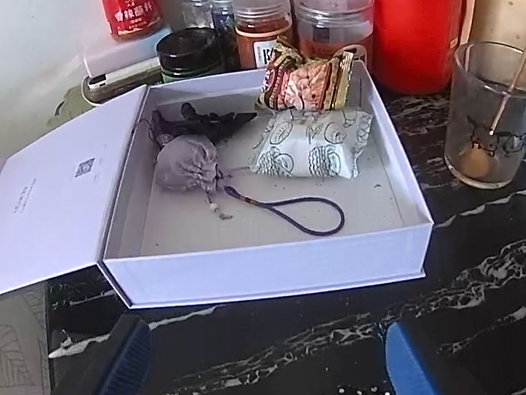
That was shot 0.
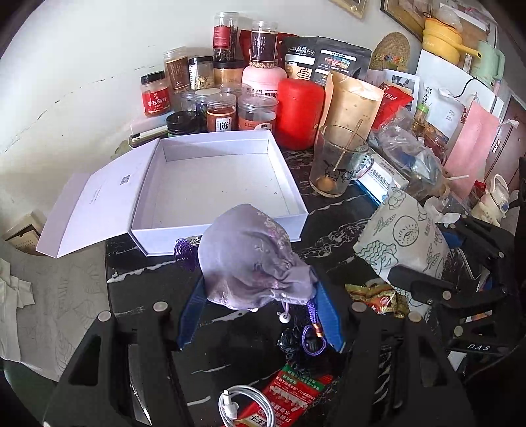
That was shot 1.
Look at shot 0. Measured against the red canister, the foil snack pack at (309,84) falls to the left in the image.
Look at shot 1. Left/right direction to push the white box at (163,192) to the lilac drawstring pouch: right.
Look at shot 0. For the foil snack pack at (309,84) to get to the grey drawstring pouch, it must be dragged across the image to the left.
